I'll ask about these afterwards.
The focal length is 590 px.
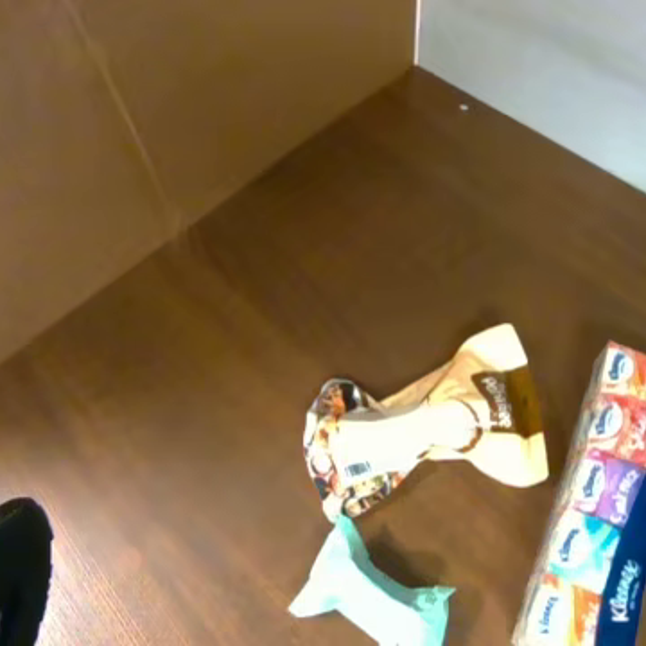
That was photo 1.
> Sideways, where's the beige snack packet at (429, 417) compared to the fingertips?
Right 45 millimetres
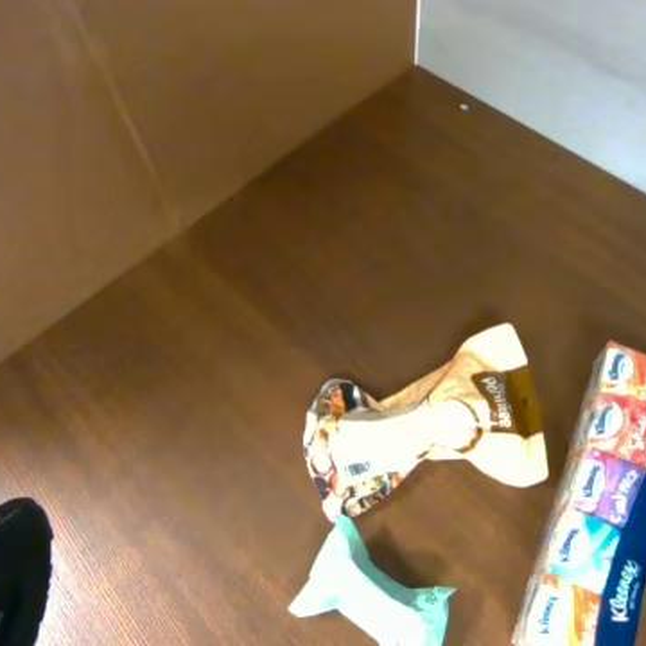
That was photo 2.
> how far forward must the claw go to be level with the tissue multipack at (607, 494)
Around 286 millimetres
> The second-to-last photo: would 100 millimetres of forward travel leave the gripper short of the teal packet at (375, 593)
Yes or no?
Yes
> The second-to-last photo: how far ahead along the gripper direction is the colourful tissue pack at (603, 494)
Around 286 millimetres
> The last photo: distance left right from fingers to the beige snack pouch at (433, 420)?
Right 48 millimetres
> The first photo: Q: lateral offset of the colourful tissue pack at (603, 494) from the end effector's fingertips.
Right 180 millimetres
